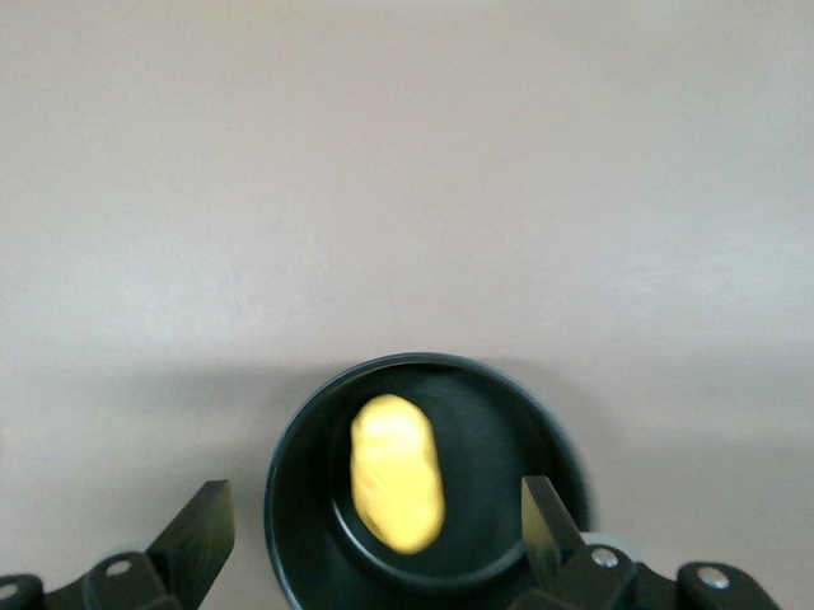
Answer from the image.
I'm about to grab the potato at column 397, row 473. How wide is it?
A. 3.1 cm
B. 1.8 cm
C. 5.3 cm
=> C.
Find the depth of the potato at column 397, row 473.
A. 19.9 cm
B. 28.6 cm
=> B.
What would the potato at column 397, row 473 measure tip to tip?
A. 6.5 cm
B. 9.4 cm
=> B.
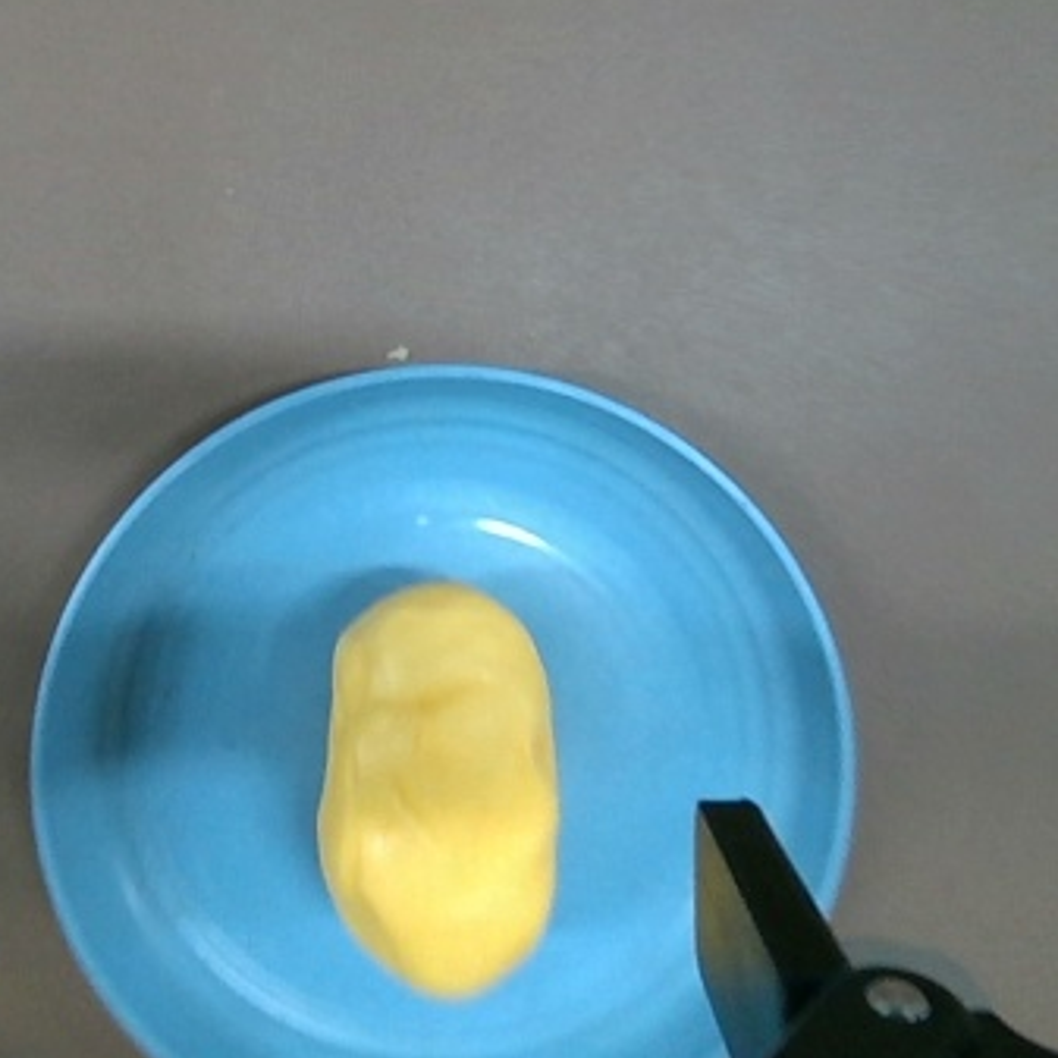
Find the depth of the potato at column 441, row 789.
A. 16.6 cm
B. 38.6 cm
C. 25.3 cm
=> C.
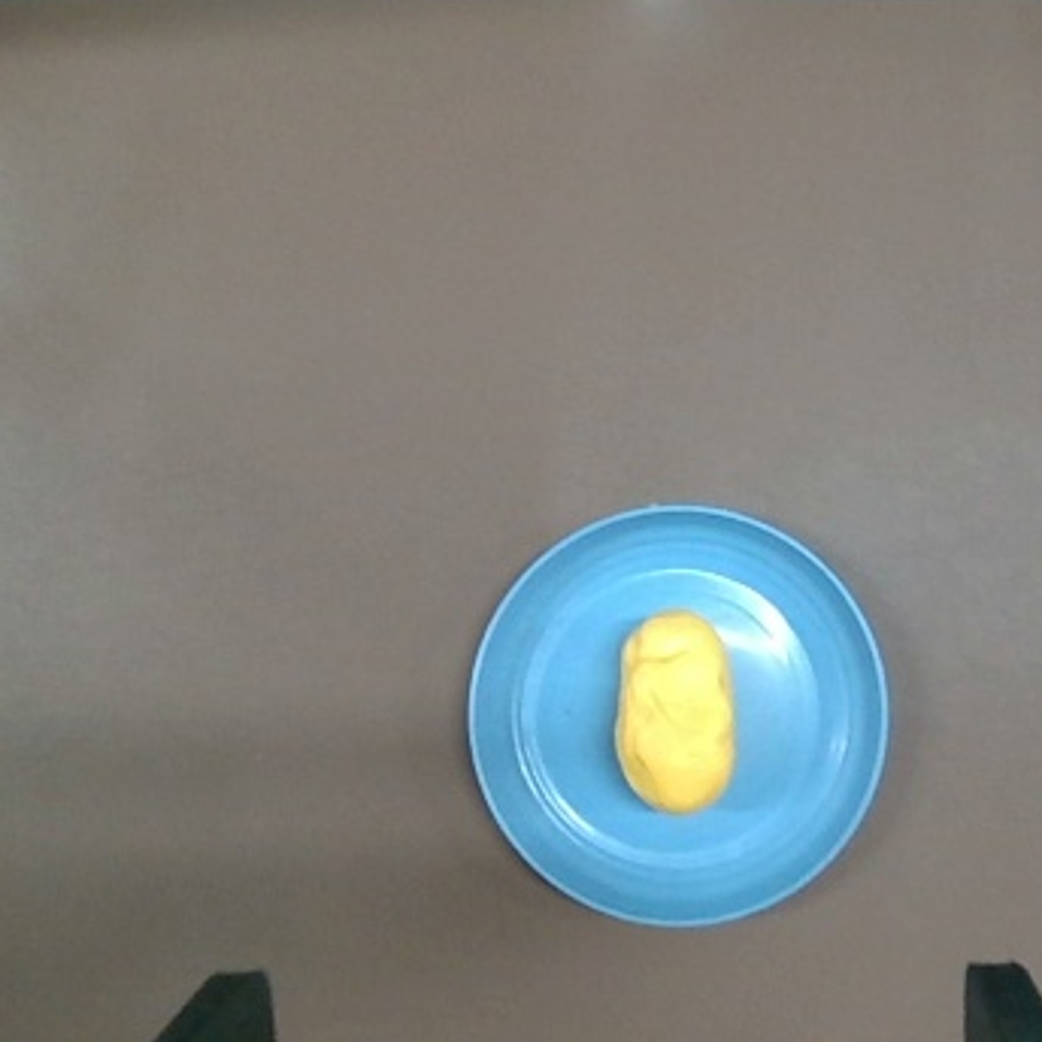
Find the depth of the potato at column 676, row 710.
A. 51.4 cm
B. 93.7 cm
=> A.
